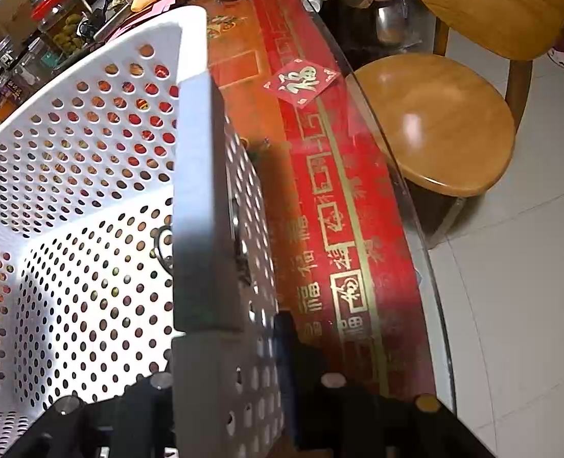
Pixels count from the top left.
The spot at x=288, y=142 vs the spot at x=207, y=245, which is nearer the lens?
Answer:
spot at x=207, y=245
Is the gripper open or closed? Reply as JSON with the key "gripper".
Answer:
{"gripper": "open"}
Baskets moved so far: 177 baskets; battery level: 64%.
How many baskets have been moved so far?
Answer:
177 baskets
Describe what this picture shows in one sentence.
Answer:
A gripper is at a white plastic basket full of holes, on a table with a red and gold cloth decorated with Chinese characters, with a round-seated wooden chair beside it on a tiled floor.
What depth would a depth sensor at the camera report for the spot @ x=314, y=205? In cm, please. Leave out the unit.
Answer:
20.6
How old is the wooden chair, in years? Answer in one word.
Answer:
Unknown
